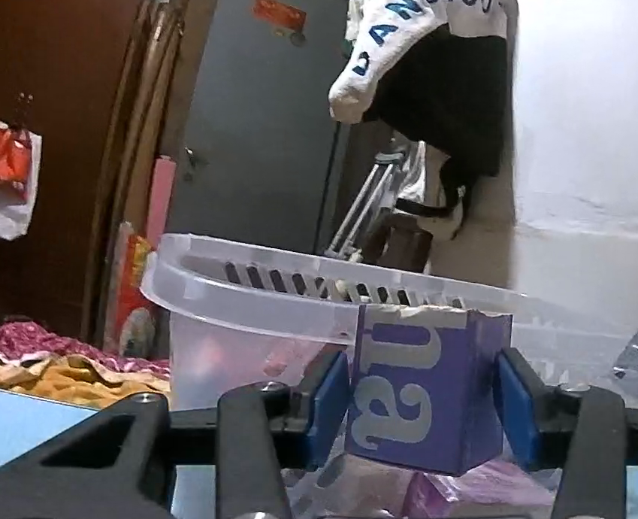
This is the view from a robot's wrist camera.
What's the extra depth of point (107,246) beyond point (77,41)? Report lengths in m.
0.35 metres
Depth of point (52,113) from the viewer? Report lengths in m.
2.10 metres
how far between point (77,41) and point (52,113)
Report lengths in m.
0.31 metres
